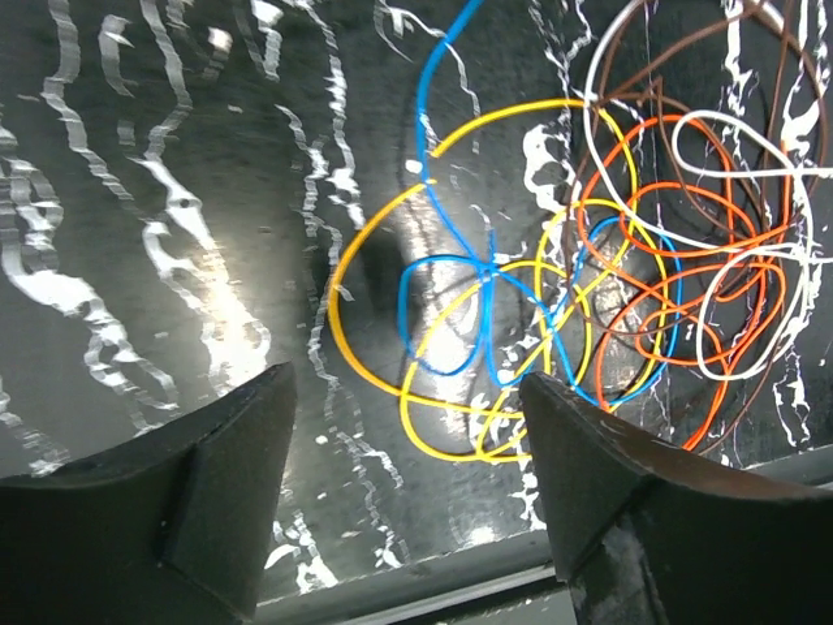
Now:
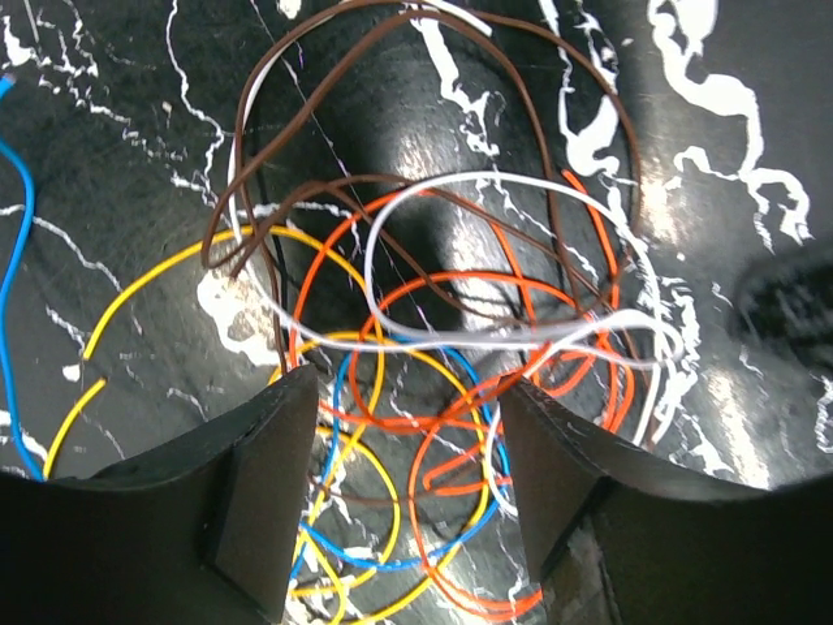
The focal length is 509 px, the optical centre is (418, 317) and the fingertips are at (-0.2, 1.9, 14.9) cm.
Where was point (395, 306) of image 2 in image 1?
[644, 197]
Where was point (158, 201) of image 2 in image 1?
[530, 63]
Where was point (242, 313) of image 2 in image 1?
[548, 164]
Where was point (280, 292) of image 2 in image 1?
[577, 160]
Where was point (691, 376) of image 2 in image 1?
[805, 321]
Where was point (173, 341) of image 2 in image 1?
[493, 169]
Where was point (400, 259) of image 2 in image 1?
[667, 162]
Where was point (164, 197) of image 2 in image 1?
[536, 62]
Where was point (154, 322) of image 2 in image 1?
[488, 149]
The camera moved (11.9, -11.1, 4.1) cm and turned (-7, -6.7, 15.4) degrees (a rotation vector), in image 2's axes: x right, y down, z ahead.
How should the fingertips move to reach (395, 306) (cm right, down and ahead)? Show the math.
Same point in image 1: (644, 197)
Lens distortion: small
Corrected for the turn = (644, 197) rotated by (7, 6.7, -15.4) degrees = (677, 49)
Parallax in x = 677 - 395 = 282 px
Pixels from centre = 677 - 418 = 259 px
Depth = (focal length × move right - pixels from centre × move ahead) / parallax = (509 × 11.9 - 259 × 4.1) / 282 = (6057.1 - 1061.9) / 282 = 4995.2 / 282 = 17.7 cm
Right of the camera = (x - centre x) × depth / focal length = (395 - 418) × 17.7 / 509 = -0.8 cm
Down from the camera = (y - centre y) × depth / focal length = (306 - 317) × 17.7 / 509 = -0.4 cm
Offset = (right, down, depth) - fingertips = (-0.8, -0.4, 17.7) - (-0.2, 1.9, 14.9) = (-0.6, -2.3, 2.8) cm
Is that point where the fingertips would close? no
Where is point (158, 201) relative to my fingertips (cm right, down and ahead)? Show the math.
Same point in image 1: (530, 63)
Lens distortion: small
Corrected for the turn = (530, 63) rotated by (7, 6.7, -15.4) degrees = (516, -60)
Parallax in x = 516 - 158 = 358 px
Pixels from centre = 516 - 418 = 98 px
Depth = (focal length × move right - pixels from centre × move ahead) / parallax = (509 × 11.9 - 98 × 4.1) / 358 = (6057.1 - 401.8) / 358 = 5655.3 / 358 = 15.8 cm
Right of the camera = (x - centre x) × depth / focal length = (158 - 418) × 15.8 / 509 = -8.1 cm
Down from the camera = (y - centre y) × depth / focal length = (201 - 317) × 15.8 / 509 = -3.6 cm
Offset = (right, down, depth) - fingertips = (-8.1, -3.6, 15.8) - (-0.2, 1.9, 14.9) = (-7.9, -5.5, 0.9) cm
Is that point where the fingertips would close? no
